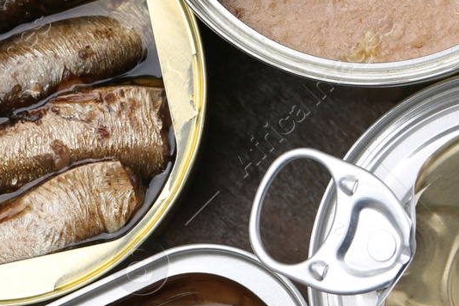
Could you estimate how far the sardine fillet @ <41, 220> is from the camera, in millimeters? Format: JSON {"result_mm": 234}
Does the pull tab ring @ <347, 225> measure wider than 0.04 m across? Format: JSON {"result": false}
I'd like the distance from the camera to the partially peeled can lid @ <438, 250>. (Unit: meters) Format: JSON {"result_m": 0.22}
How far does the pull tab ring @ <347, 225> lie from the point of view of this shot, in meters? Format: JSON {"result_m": 0.21}
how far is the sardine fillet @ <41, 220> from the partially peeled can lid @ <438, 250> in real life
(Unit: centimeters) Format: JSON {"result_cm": 8}
